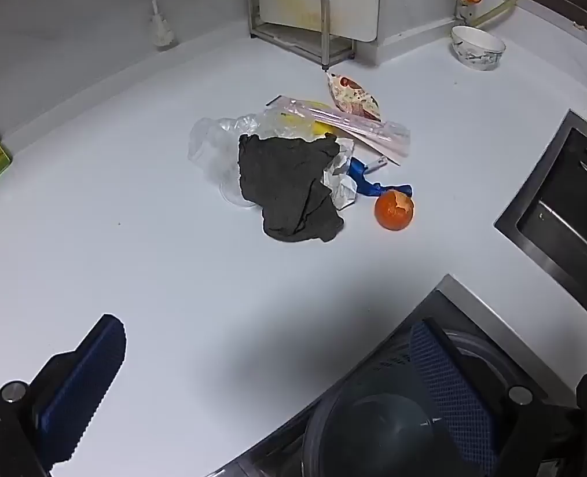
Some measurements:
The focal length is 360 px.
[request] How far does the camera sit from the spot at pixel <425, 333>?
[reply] Looks like 0.106 m.
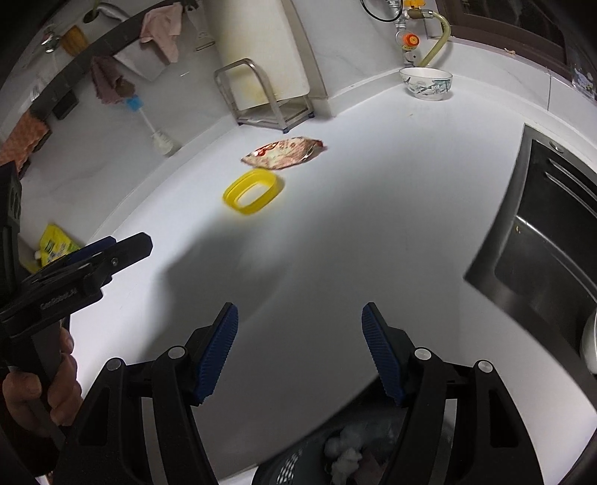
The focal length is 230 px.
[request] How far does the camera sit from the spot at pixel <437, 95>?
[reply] Looks like 0.332 m.
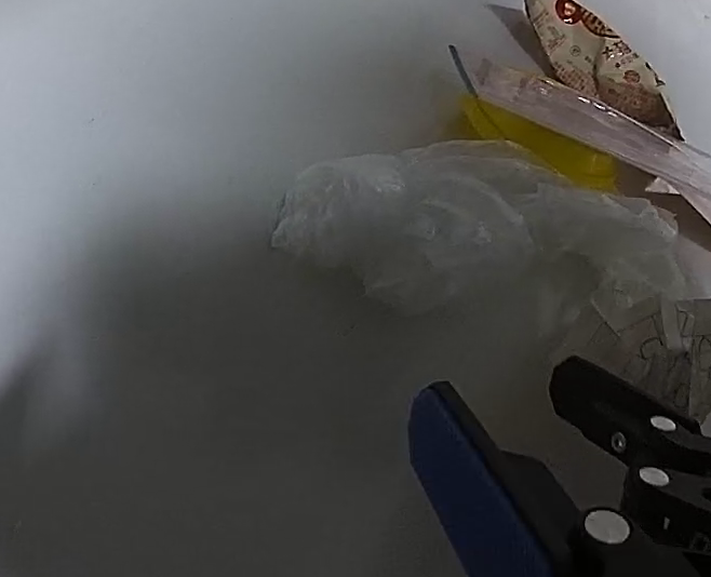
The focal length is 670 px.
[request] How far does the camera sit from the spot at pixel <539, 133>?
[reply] Looks like 0.247 m.
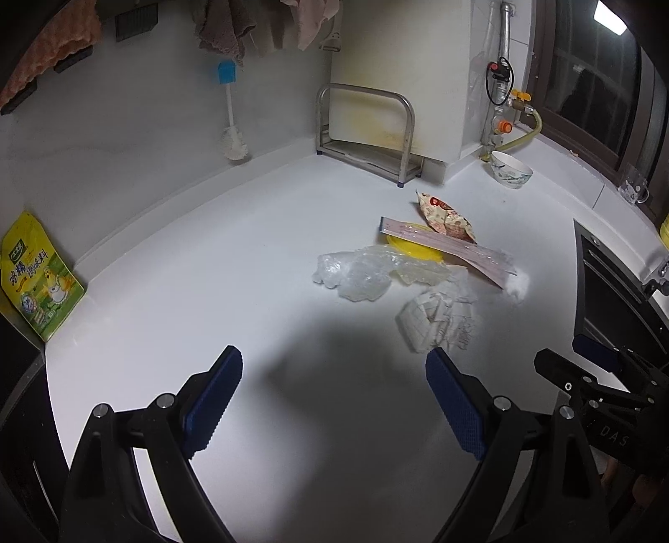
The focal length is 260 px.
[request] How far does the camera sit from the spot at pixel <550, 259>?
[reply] Looks like 0.322 m.
